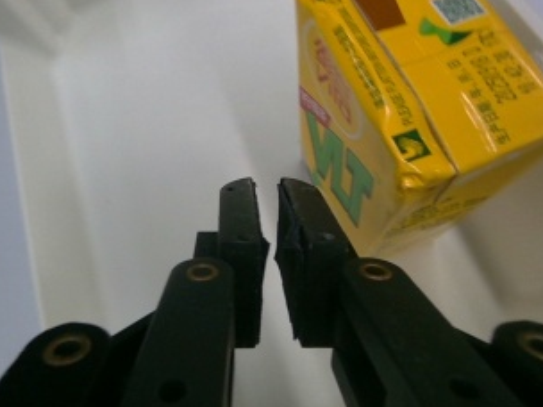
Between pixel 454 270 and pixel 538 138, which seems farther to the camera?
pixel 454 270

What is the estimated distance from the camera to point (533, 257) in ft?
0.516

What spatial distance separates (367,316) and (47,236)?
16.7 centimetres

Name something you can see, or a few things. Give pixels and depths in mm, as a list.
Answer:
- tray floor (134, 120): 219 mm
- carton (402, 120): 88 mm

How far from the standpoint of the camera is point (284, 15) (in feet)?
0.768

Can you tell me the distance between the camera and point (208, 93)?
0.721ft

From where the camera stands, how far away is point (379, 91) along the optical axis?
9.1cm

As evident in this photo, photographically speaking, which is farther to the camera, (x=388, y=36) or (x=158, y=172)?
(x=158, y=172)

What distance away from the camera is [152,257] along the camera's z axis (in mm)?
191

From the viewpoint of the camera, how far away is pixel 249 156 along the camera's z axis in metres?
0.205

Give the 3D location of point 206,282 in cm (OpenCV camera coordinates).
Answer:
(-1.2, 1.4, 6.9)

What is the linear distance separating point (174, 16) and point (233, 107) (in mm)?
81

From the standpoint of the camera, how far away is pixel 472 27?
0.095 metres

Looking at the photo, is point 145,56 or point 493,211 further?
point 145,56

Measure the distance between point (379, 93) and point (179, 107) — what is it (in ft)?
0.500

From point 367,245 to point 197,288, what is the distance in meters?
0.080

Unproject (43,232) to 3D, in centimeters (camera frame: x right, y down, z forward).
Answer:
(-10.9, 1.4, 17.8)

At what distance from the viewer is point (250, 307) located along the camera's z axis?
0.080 metres
